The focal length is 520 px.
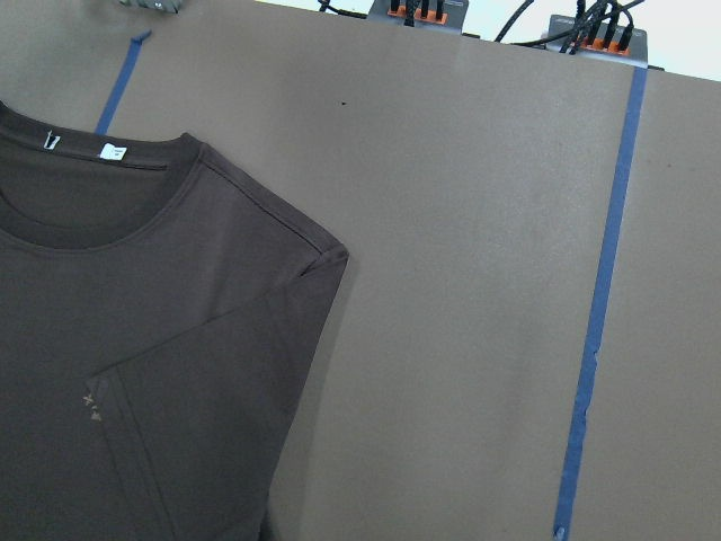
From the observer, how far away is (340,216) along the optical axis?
388mm

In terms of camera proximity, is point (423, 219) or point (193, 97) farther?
point (193, 97)

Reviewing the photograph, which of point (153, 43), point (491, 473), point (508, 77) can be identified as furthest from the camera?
point (153, 43)

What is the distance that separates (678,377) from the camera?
1.127ft

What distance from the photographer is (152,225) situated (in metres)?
0.395

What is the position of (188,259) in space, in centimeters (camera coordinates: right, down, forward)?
(-12.9, -0.7, 38.7)

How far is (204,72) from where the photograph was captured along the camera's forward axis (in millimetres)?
426

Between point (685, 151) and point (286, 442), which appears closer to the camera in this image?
point (286, 442)

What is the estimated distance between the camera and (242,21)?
1.429ft

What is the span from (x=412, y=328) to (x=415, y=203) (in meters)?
0.093

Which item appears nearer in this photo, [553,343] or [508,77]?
[553,343]

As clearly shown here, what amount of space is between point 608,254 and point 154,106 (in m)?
0.367

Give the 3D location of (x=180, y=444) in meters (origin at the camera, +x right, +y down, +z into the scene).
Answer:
(-0.123, 0.119, 0.352)

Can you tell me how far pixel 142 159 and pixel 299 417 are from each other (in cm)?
23.4

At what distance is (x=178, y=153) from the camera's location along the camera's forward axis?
40.7cm

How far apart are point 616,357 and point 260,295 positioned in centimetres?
24.9

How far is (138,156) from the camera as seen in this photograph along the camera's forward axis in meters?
0.410

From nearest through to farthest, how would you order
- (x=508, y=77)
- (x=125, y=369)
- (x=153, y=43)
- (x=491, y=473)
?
(x=491, y=473) < (x=125, y=369) < (x=508, y=77) < (x=153, y=43)

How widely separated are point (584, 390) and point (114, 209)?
14.36 inches

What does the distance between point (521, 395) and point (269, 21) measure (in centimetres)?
35.3

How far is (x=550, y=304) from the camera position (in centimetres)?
36.1

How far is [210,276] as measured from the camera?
38.3cm

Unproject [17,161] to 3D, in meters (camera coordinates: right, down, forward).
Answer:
(-0.275, -0.085, 0.414)
